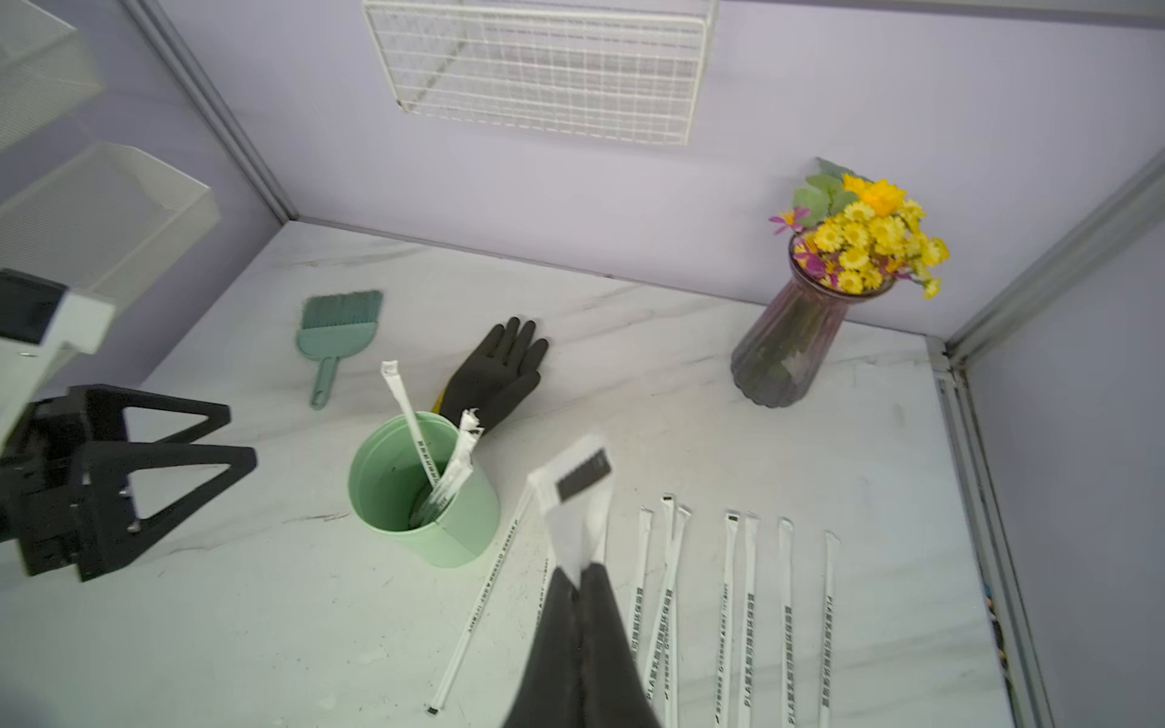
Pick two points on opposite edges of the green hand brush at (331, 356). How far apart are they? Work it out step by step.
True size: about 18.5 cm
Opposite edges: (321, 408), (345, 294)
Size in pixels = sqrt((345 - 321)^2 + (408 - 294)^2) = 116 px
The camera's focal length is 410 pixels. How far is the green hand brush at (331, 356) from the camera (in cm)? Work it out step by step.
Distance from the camera = focal length * true size / size in pixels = 410 * 18.5 / 116 = 65.4 cm
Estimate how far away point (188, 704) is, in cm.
40.2
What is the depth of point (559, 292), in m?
0.666
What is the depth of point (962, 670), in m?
0.396
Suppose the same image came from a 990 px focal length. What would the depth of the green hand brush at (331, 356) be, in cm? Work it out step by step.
Distance from the camera = focal length * true size / size in pixels = 990 * 18.5 / 116 = 157.9 cm
